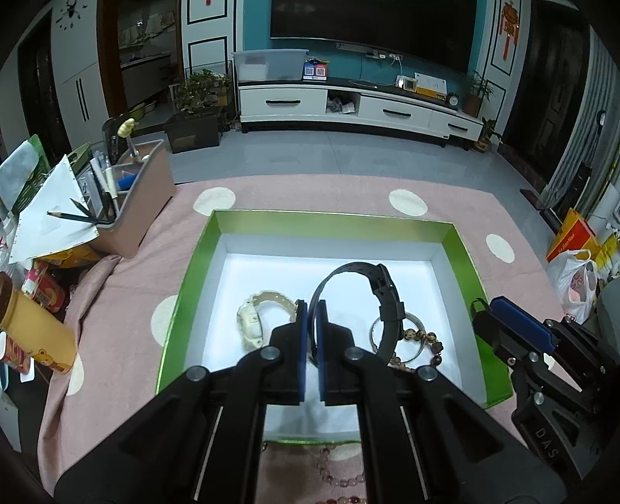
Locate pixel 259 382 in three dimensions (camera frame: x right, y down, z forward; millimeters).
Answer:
(-16, 43, 64)

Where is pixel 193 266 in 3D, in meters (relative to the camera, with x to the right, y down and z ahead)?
(-0.102, 0.018, 0.191)

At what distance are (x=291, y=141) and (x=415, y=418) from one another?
5.374 feet

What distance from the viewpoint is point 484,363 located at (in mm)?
159

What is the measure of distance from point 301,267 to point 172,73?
385.6 cm

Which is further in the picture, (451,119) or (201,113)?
(451,119)

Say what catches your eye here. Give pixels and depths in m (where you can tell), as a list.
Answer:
- black watch [383, 298]: 0.132 m
- silver bangle [421, 326]
- green box [329, 223]: 0.248 m
- brown organizer bin [131, 209]: 0.259 m
- yellow bottle [39, 330]
- cream watch [255, 314]: 0.195 m

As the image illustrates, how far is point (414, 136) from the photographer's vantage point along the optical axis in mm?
1683

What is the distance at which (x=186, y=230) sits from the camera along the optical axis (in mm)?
314

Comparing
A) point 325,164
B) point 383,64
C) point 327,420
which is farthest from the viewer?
point 383,64

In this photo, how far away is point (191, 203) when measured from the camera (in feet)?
1.163

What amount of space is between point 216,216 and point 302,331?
18.6 cm

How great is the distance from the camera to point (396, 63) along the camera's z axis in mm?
1409

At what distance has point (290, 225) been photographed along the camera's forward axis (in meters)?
0.250

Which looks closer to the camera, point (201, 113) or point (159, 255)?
point (159, 255)

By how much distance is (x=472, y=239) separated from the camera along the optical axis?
33.7 cm

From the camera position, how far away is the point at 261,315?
0.238 meters

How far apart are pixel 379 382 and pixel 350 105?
183.9 cm
